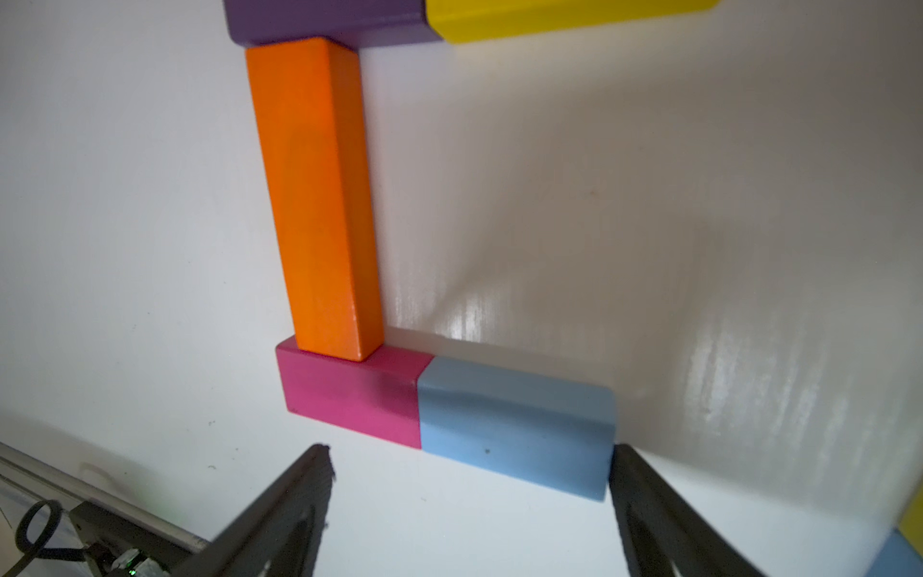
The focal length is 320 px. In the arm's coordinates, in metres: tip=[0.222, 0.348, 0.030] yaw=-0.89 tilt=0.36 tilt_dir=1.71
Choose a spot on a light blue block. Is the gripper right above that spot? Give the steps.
Light blue block: at (515, 425)
Spot straight below the gripper: (475, 446)
Gap right in the image ≈ 0.012 m
Gap up in the image ≈ 0.010 m
Image right, in the arm's axes = (cos(yaw), sin(yaw)) = (cos(-0.89), sin(-0.89)) = (0.629, -0.777)
Image up, in the arm's axes = (-sin(yaw), cos(yaw)) = (0.777, 0.629)
Move = gap right × image right + gap up × image up = 0.012 × (0.629, -0.777) + 0.010 × (0.777, 0.629) = (0.015, -0.003) m
Goal = tip + move = (0.222, 0.348) + (0.015, -0.003) = (0.237, 0.345) m
Distance to move = √(0.015² + (-0.003)²) = 0.015 m
Lined up (within 0.02 m)? 0.015 < 0.02, so yes
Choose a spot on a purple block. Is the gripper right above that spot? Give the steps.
Purple block: at (324, 19)
Spot straight below the gripper: (475, 446)
Gap right in the image ≈ -0.040 m
Gap up in the image ≈ 0.112 m
Image right, in the arm's axes = (cos(yaw), sin(yaw)) = (cos(-0.89), sin(-0.89)) = (0.629, -0.777)
Image up, in the arm's axes = (-sin(yaw), cos(yaw)) = (0.777, 0.629)
Move = gap right × image right + gap up × image up = -0.040 × (0.629, -0.777) + 0.112 × (0.777, 0.629) = (0.062, 0.102) m
Goal = tip + move = (0.222, 0.348) + (0.062, 0.102) = (0.284, 0.450) m
Distance to move = √(0.062² + 0.102²) = 0.119 m
Lined up (within 0.02 m)? 0.119 ≥ 0.02, so no
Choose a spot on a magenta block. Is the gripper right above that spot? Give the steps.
Magenta block: at (349, 390)
Spot straight below the gripper: (475, 446)
Gap right in the image ≈ -0.047 m
Gap up in the image ≈ 0.009 m
Image right, in the arm's axes = (cos(yaw), sin(yaw)) = (cos(-0.89), sin(-0.89)) = (0.629, -0.777)
Image up, in the arm's axes = (-sin(yaw), cos(yaw)) = (0.777, 0.629)
Move = gap right × image right + gap up × image up = -0.047 × (0.629, -0.777) + 0.009 × (0.777, 0.629) = (-0.023, 0.042) m
Goal = tip + move = (0.222, 0.348) + (-0.023, 0.042) = (0.199, 0.390) m
Distance to move = √((-0.023)² + 0.042²) = 0.048 m
Lined up (within 0.02 m)? 0.048 ≥ 0.02, so no
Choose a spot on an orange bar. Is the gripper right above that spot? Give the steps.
Orange bar: at (314, 199)
Spot straight below the gripper: (475, 446)
Gap right in the image ≈ -0.052 m
Gap up in the image ≈ 0.071 m
Image right, in the arm's axes = (cos(yaw), sin(yaw)) = (cos(-0.89), sin(-0.89)) = (0.629, -0.777)
Image up, in the arm's axes = (-sin(yaw), cos(yaw)) = (0.777, 0.629)
Move = gap right × image right + gap up × image up = -0.052 × (0.629, -0.777) + 0.071 × (0.777, 0.629) = (0.022, 0.085) m
Goal = tip + move = (0.222, 0.348) + (0.022, 0.085) = (0.244, 0.433) m
Distance to move = √(0.022² + 0.085²) = 0.088 m
Lined up (within 0.02 m)? 0.088 ≥ 0.02, so no
